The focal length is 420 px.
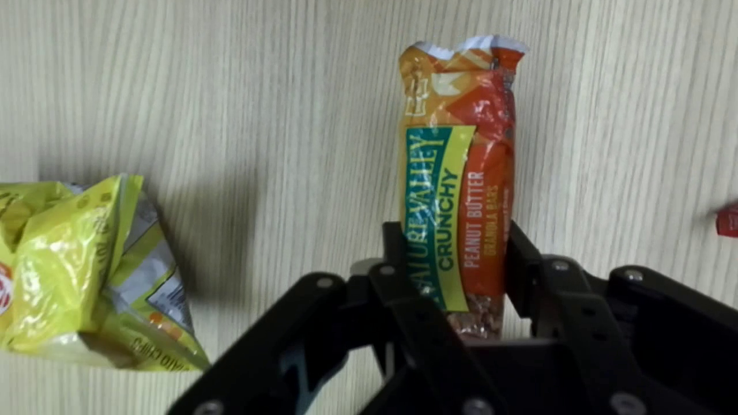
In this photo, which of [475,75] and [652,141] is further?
[652,141]

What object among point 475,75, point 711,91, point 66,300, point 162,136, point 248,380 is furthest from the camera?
point 162,136

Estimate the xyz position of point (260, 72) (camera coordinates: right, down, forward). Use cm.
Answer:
(-6.2, -7.2, 23.4)

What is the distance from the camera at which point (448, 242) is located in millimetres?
143

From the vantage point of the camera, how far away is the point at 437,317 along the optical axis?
0.09 metres

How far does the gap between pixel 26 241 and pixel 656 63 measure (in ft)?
0.98

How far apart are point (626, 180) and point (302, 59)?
0.18m

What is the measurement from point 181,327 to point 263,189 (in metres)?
0.08

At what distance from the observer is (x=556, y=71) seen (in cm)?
21.3

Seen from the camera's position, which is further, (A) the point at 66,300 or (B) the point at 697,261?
(B) the point at 697,261

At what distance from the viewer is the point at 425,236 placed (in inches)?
5.68

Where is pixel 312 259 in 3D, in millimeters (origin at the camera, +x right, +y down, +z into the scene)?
(-35, 32, 243)

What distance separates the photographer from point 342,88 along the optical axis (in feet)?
0.75

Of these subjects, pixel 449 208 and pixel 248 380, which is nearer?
pixel 248 380

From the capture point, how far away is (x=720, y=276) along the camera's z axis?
0.701 feet

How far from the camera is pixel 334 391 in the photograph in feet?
0.82

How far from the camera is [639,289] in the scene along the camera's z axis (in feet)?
0.38

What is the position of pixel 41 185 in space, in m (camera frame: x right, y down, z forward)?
(-0.166, -0.008, 0.211)

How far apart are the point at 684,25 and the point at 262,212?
0.24 meters

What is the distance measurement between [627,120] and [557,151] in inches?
1.41

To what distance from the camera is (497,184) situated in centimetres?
13.8

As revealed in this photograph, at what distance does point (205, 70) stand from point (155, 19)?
0.132 ft

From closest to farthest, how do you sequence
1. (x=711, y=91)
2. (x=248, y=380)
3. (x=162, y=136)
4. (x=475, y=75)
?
(x=248, y=380)
(x=475, y=75)
(x=711, y=91)
(x=162, y=136)
